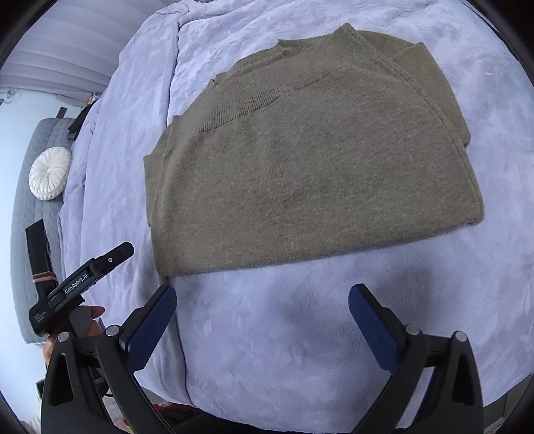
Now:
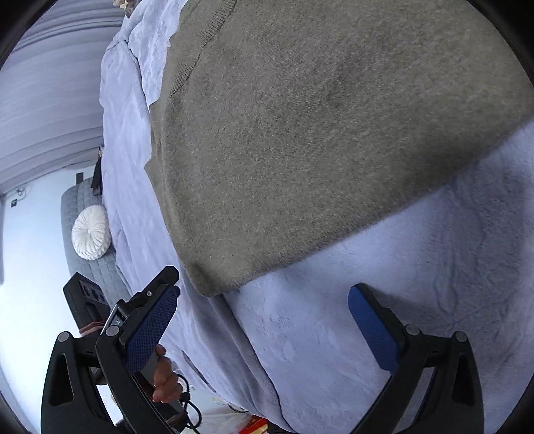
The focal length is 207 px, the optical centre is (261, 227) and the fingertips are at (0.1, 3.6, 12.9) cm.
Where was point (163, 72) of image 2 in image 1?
[197, 97]
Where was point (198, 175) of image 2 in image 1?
[193, 196]
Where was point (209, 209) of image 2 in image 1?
[190, 219]
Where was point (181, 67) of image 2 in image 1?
[215, 116]
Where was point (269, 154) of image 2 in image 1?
[243, 210]
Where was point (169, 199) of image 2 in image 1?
[163, 199]
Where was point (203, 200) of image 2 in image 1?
[188, 212]
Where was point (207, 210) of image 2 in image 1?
[189, 219]
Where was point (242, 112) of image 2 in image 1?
[239, 180]
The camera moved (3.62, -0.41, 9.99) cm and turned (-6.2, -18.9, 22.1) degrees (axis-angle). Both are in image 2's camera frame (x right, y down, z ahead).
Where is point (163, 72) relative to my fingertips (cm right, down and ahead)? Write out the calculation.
Same point in image 1: (197, 97)
Lens distortion: too large to triangulate
Estimated depth ~ 16.8 cm
Right of the camera ~ -11.4 cm
Down from the camera ~ -18.1 cm
From the fingertips = (right, down, depth) - fingertips = (-11.4, -18.1, 16.8) - (0.1, 3.6, 12.9) = (-11.5, -21.7, 3.9) cm
Would the fingertips close on that exact spot? no
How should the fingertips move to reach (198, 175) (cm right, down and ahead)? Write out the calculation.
Same point in image 1: (193, 196)
Lens distortion: small
With the camera's turn undone = (193, 196) rotated by (6.2, 18.9, -22.1) degrees = (251, 190)
Parallax in x = 251 - 198 = 53 px
Pixels from centre = 251 - 261 = -10 px
Depth = (focal length * move right - pixels from centre * move ahead) / parallax = (207 * 3.62 - (-10) * 9.99) / 53 = (749.34 - (-99.9)) / 53 = 849.24 / 53 = 16.0 cm
Right of the camera ~ -5.2 cm
Down from the camera ~ -4.3 cm
From the fingertips = (right, down, depth) - fingertips = (-5.2, -4.3, 16.0) - (0.1, 3.6, 12.9) = (-5.3, -7.9, 3.1) cm
Would the fingertips close on that exact spot? no
